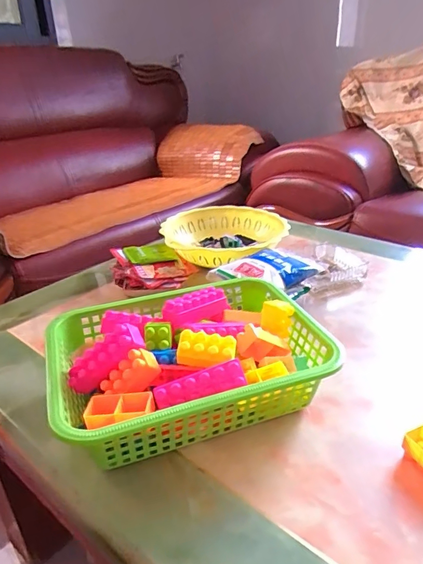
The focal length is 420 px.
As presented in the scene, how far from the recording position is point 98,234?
1.27 m

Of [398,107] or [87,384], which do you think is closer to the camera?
[87,384]

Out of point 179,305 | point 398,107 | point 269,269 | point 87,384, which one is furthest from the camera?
point 398,107

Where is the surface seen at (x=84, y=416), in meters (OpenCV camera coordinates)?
(-0.117, 0.124, 0.383)

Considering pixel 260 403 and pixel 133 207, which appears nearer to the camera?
pixel 260 403

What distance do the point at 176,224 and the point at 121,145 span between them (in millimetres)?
1158

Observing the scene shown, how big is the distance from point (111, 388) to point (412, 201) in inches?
50.31

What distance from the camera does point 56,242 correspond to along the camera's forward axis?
1176 mm

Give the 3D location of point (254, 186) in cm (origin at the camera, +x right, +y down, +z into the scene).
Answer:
(17.0, -37.8, 164.9)

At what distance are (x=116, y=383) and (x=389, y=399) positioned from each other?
0.31 m

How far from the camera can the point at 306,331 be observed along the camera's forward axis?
486 mm

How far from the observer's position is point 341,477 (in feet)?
1.29

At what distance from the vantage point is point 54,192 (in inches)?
64.05

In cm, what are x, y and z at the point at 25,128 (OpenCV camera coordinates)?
(-75.5, -62.2, 168.3)

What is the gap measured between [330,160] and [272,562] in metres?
1.45

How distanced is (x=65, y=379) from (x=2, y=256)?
0.73 meters

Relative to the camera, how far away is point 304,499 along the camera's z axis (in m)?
0.38

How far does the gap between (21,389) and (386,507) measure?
0.42 m

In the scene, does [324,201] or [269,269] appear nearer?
[269,269]

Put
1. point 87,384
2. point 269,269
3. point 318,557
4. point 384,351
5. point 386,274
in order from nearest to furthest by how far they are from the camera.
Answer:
point 318,557 → point 87,384 → point 384,351 → point 269,269 → point 386,274

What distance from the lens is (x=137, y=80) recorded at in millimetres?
2023

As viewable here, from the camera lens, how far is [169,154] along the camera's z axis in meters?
1.92

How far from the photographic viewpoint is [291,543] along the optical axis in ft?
1.12
